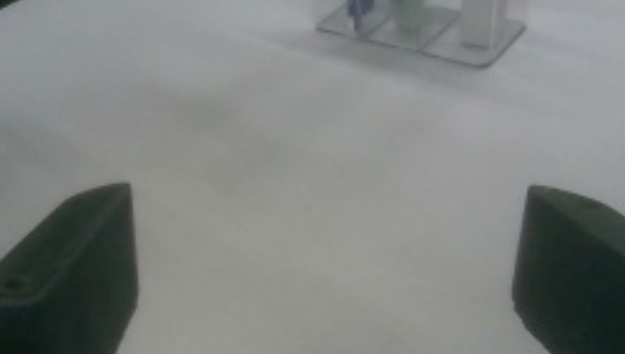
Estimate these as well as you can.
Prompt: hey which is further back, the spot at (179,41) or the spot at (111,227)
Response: The spot at (179,41).

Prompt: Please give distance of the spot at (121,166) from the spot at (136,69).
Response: ~11.0 centimetres.

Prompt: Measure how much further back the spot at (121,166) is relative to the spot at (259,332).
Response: ~8.7 centimetres.

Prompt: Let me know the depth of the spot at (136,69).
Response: ~37.6 centimetres.

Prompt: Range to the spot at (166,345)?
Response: ~20.7 centimetres.

